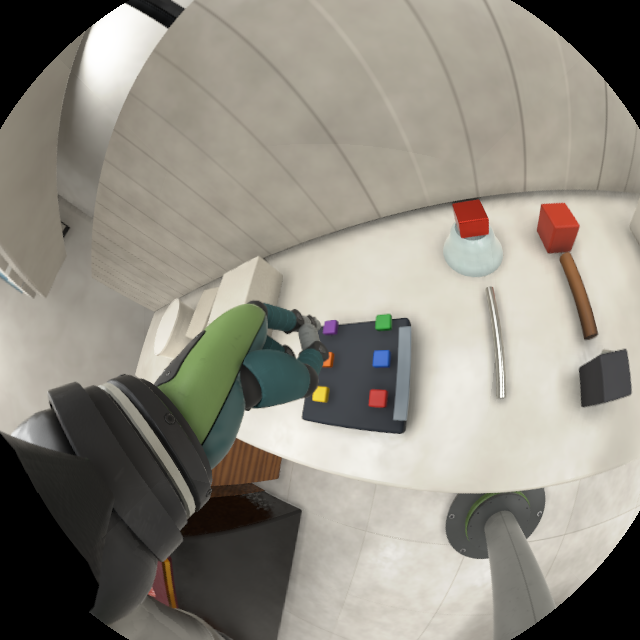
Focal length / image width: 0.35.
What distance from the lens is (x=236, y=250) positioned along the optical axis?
677 millimetres

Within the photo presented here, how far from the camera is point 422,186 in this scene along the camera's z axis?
0.373m

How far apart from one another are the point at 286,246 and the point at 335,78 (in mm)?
476

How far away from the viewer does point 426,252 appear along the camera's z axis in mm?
388

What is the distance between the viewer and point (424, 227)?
0.412 meters

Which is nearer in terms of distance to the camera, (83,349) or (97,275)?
(97,275)

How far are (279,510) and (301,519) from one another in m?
0.195

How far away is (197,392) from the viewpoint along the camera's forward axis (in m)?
0.069

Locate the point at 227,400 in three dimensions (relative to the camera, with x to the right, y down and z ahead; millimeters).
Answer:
(-35, 30, 76)

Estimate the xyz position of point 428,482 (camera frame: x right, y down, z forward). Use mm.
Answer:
(153, 230, 233)

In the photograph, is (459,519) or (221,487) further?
(221,487)

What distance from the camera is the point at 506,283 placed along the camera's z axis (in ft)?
0.908

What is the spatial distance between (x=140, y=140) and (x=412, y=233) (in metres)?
0.672

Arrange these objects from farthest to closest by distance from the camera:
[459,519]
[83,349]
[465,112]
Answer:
[83,349]
[459,519]
[465,112]

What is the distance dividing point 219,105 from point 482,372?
24.69 inches

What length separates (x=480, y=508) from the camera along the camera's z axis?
55.5 cm

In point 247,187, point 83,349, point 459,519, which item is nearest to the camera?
point 247,187

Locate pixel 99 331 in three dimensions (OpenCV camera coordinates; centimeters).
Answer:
(-206.3, 10.8, 137.7)

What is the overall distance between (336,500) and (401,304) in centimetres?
130.8

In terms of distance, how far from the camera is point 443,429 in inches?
10.16

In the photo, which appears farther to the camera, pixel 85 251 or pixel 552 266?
pixel 85 251

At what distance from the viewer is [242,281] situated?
0.524 m

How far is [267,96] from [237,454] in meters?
1.498
